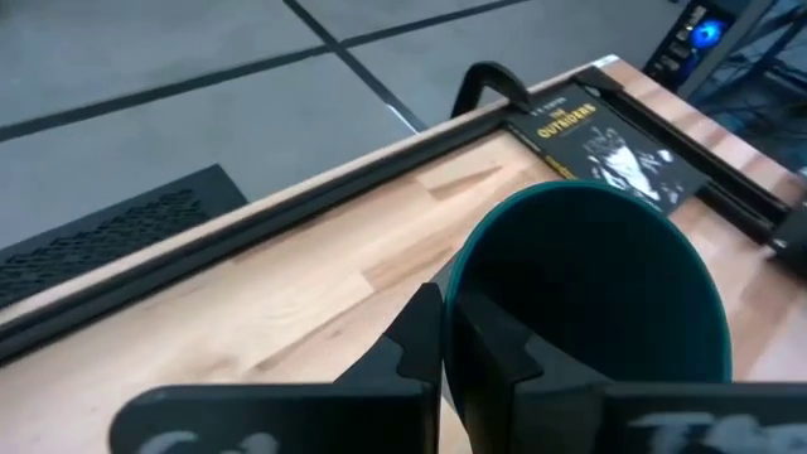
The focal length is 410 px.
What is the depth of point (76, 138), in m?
1.434
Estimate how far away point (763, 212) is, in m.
0.488
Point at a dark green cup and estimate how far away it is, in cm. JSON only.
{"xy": [575, 256], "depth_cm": 14.3}
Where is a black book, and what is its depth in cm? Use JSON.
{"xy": [586, 143], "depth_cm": 50.6}
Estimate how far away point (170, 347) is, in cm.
30.1
